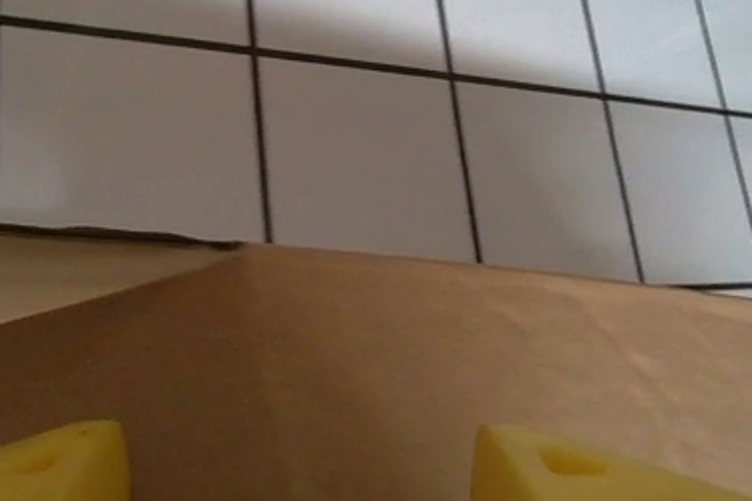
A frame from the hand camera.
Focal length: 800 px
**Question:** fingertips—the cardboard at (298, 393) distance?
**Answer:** approx 13 millimeters

